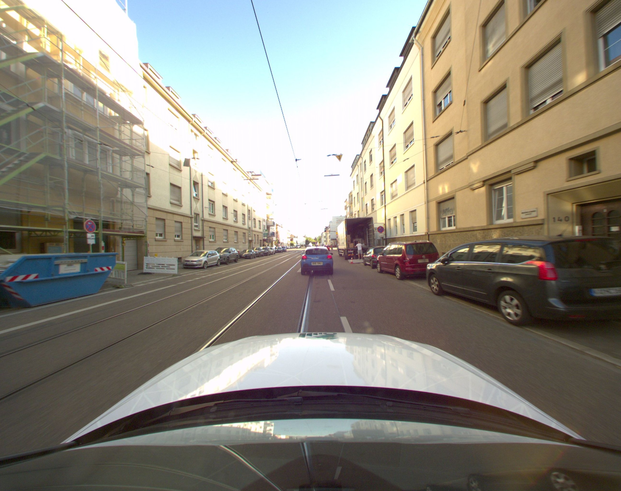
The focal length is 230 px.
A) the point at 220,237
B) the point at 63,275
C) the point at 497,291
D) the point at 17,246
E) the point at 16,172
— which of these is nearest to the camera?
the point at 497,291

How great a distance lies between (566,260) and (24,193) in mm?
17920

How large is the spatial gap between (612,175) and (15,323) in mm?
14417

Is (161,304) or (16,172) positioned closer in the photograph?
(161,304)

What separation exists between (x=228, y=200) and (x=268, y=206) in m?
29.4

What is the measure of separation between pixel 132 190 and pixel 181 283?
7501mm

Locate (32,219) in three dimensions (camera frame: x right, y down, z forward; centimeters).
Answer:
(-1243, -109, 1022)

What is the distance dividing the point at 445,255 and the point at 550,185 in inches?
176

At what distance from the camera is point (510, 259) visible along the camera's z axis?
445 cm

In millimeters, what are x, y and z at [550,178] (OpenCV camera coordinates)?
(7428, -2036, 7336)

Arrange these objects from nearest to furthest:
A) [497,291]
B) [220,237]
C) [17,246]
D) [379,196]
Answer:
[497,291]
[17,246]
[379,196]
[220,237]

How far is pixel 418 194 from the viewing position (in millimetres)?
16679

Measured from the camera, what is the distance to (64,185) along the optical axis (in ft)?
36.6

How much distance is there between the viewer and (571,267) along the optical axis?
3.73 metres

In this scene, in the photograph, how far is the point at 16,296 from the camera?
6676 mm

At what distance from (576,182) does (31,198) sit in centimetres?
2020

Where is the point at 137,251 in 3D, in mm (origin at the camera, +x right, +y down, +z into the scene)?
(-13011, 548, 17020)

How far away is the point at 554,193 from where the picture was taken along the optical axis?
7249 millimetres

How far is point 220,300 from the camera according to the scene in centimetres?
667

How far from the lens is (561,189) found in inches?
275

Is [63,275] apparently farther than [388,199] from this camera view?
No

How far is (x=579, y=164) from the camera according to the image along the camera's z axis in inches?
268

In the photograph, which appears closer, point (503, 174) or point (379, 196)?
point (503, 174)
